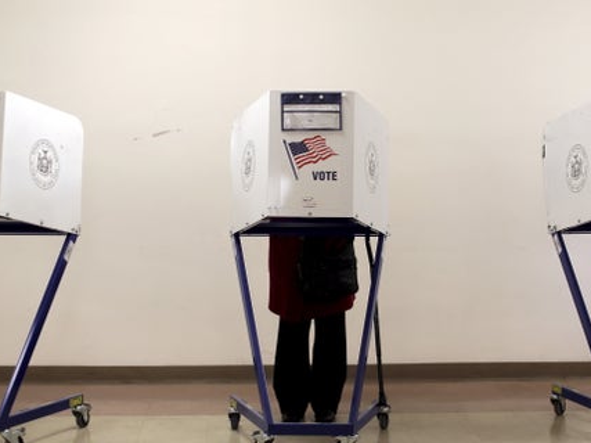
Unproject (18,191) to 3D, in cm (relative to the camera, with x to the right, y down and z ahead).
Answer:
(-88, -10, 225)

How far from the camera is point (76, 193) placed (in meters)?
2.54

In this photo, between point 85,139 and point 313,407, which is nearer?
point 313,407

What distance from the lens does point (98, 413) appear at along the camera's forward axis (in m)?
2.81

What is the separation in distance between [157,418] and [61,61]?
1.84m

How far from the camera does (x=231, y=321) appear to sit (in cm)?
344

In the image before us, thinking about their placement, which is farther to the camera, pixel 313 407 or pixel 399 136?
pixel 399 136

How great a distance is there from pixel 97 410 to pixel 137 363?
22.4 inches

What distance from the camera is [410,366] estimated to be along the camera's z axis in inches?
135

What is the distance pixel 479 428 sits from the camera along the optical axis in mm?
2553

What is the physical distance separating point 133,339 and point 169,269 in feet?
1.26

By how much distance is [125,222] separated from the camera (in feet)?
11.3

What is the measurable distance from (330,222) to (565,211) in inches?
37.9

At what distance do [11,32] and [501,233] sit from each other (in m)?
2.62

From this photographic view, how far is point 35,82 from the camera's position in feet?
11.4

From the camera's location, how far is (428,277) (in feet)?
11.4

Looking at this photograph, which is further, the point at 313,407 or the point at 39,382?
the point at 39,382

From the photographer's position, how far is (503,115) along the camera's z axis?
11.6ft

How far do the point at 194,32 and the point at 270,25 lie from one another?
381 millimetres

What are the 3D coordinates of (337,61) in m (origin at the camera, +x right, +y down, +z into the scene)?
(0.21, -0.80, 3.51)

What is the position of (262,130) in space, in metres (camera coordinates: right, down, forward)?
(-0.10, -0.27, 2.12)

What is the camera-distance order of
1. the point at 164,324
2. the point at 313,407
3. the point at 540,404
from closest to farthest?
the point at 313,407
the point at 540,404
the point at 164,324

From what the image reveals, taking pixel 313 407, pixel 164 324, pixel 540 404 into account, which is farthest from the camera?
pixel 164 324
